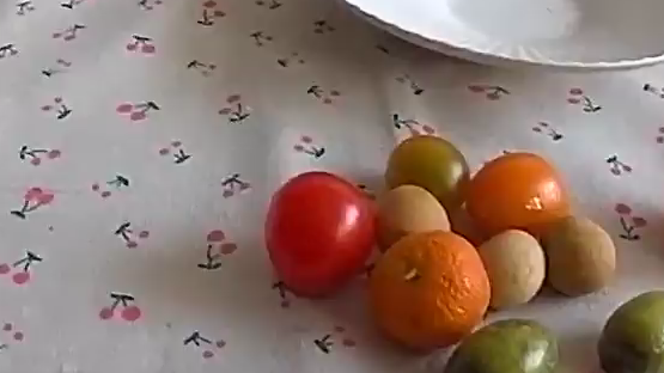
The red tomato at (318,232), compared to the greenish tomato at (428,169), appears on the left side in the image.
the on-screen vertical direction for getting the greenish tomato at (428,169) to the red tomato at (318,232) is down
